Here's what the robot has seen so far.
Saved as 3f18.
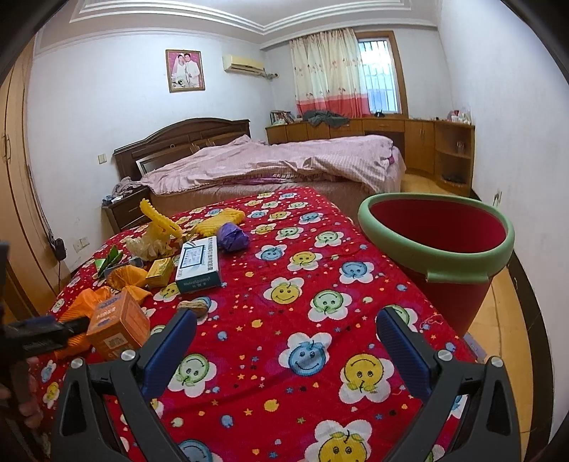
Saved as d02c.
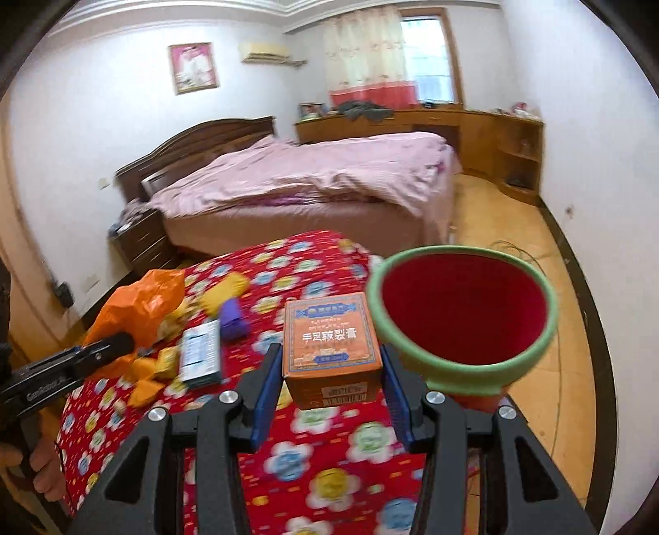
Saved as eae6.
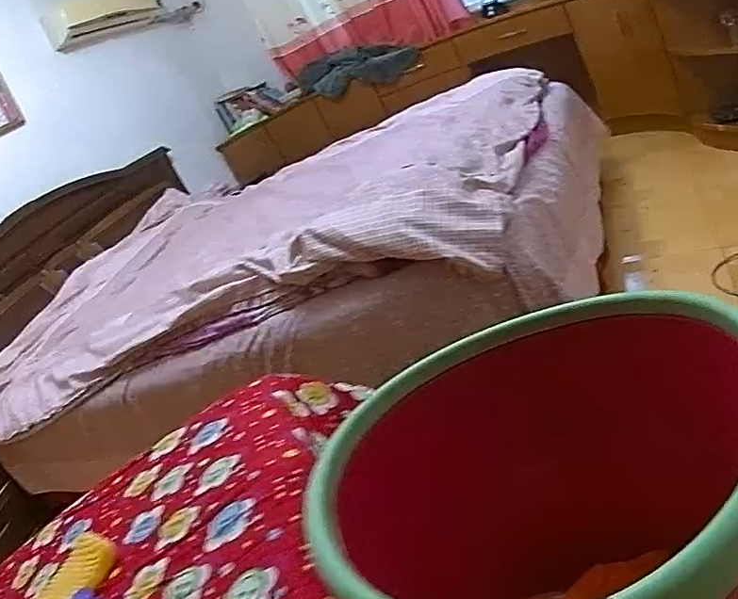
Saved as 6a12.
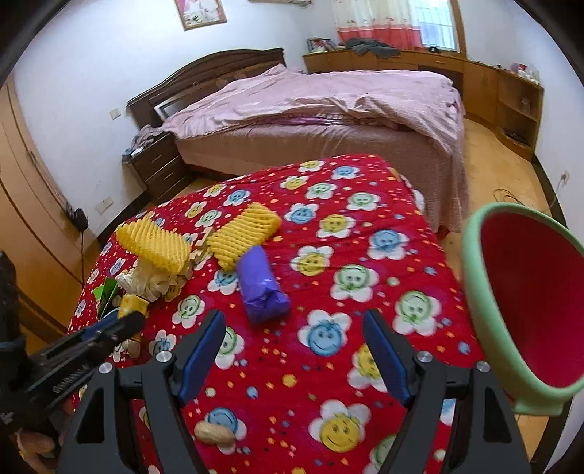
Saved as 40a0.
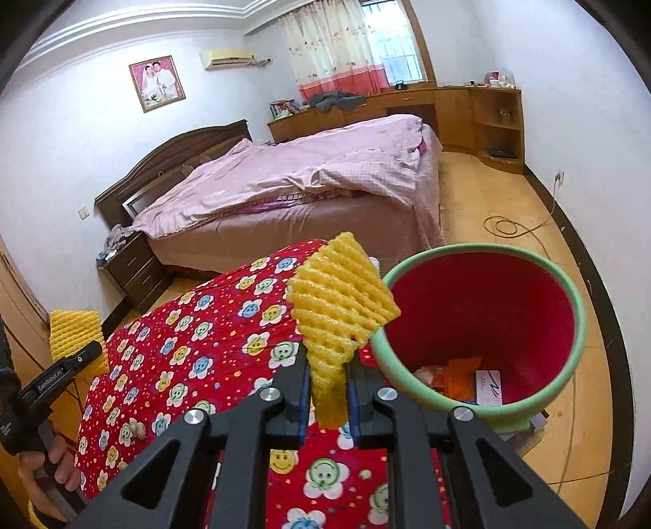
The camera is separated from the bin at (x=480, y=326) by 13.5 inches.
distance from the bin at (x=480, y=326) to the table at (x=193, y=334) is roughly 18.0 inches
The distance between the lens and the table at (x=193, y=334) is 13.5 inches.
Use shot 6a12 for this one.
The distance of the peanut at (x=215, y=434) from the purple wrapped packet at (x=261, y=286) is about 4.8 inches.
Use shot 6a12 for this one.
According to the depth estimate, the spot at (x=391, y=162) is 25.5 inches from the camera.
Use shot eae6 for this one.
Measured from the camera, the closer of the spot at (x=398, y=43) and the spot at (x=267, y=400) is the spot at (x=267, y=400).
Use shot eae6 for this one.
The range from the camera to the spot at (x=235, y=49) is 146.0 inches.
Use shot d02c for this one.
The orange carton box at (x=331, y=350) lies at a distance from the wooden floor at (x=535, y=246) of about 69.7 inches.
